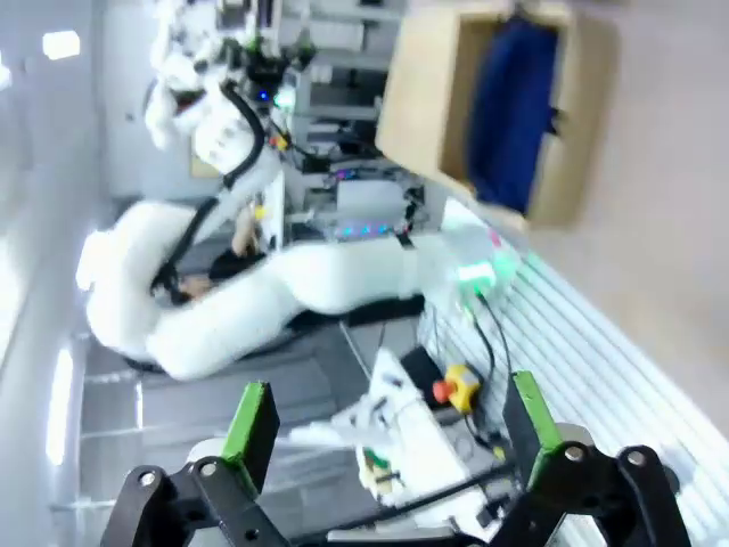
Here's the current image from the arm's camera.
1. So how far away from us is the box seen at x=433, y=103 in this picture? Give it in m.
about 0.517 metres
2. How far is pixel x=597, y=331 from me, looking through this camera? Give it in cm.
about 57.5 centimetres
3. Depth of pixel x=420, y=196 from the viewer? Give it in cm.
about 254.8 centimetres
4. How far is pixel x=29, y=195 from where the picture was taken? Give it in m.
about 2.123 metres
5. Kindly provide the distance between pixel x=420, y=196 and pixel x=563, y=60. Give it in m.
about 2.259 metres
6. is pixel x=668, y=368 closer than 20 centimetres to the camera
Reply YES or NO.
NO
